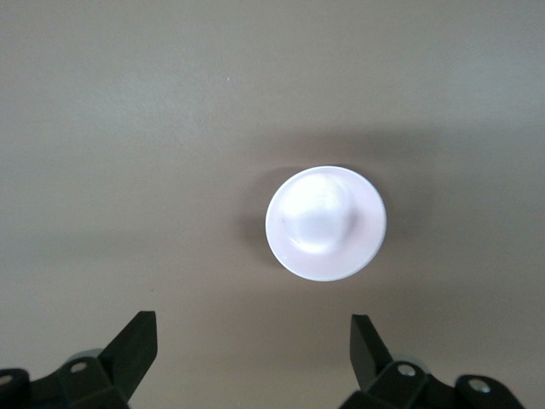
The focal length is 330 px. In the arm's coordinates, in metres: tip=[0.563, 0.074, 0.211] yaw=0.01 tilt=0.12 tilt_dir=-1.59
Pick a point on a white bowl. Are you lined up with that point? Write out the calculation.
White bowl: pixel (326, 213)
Spot straight below the gripper: (265, 232)
Gap right in the picture: about 0.067 m
Gap up in the picture: about 0.011 m
Picture right, in the arm's axes = (cos(yaw), sin(yaw)) = (cos(0.01), sin(0.01)) = (1.000, 0.010)
Picture up, in the arm's axes = (-sin(yaw), cos(yaw)) = (-0.010, 1.000)
Move = gap right * picture right + gap up * picture up = 0.067 * (1.000, 0.010) + 0.011 * (-0.010, 1.000) = (0.067, 0.012) m
Target = tip + move = (0.563, 0.074) + (0.067, 0.012) = (0.630, 0.086) m
Distance to move = sqrt(0.067^2 + 0.012^2) = 0.068 m
Lined up (within 0.02 m)? 0.068 >= 0.02, so no
